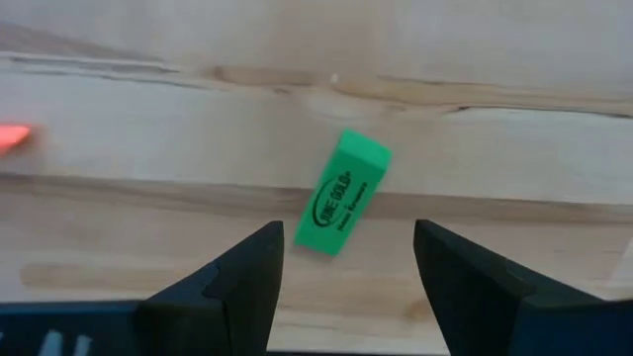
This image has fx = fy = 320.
Question: I need to point straight at the green eraser at (357, 166). How much left/right, how much up/down (millimeters)?
Answer: 2 mm to the right, 19 mm up

Question: Along the tool's pointing axis, how far past the tip is the green eraser at (357, 166) (millimeters)?
Answer: 14 mm

